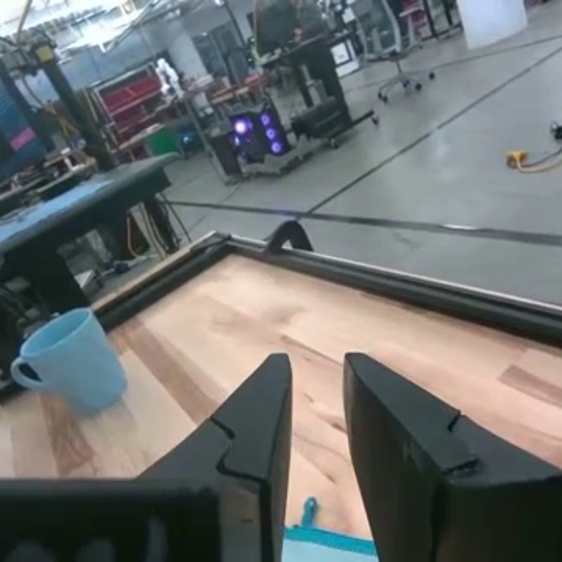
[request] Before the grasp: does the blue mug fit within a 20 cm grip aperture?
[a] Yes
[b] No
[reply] a
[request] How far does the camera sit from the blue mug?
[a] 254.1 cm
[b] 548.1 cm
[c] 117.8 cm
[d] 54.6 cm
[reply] d
